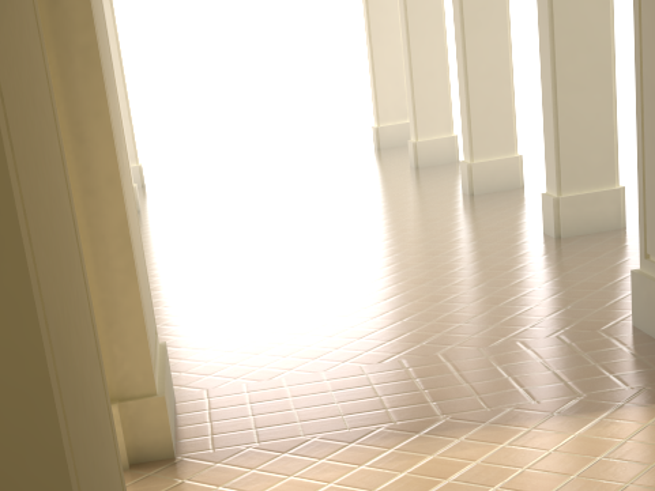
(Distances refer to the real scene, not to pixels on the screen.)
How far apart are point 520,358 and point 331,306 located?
2.81m

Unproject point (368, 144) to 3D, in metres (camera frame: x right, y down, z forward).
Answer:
(0.80, -2.00, 25.55)

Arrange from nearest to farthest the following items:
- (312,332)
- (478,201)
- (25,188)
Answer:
(25,188) → (312,332) → (478,201)

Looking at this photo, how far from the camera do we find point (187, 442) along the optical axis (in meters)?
7.84

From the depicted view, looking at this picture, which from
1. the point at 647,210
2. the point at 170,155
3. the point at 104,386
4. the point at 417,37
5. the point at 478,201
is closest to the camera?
the point at 104,386

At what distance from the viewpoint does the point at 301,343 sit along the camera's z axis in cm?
1010

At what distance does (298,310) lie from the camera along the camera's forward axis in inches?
446

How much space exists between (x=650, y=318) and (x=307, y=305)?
139 inches

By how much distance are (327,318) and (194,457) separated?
138 inches

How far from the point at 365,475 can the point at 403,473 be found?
0.22 meters

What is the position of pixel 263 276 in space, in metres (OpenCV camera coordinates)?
(-0.70, 0.34, 13.19)

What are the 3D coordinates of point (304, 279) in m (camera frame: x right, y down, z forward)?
(-0.24, 0.36, 12.74)

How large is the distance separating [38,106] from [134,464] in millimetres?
4298

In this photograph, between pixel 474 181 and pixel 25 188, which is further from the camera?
pixel 474 181

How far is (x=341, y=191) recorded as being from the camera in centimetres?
1917

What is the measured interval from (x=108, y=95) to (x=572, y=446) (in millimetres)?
3441

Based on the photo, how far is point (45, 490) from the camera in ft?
9.66

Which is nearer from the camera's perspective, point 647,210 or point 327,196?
point 647,210

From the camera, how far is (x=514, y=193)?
54.1ft

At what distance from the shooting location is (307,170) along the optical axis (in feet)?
74.0

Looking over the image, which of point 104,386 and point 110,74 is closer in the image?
point 104,386

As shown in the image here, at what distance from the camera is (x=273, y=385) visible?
8947 millimetres

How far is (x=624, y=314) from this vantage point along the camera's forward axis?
9.71m
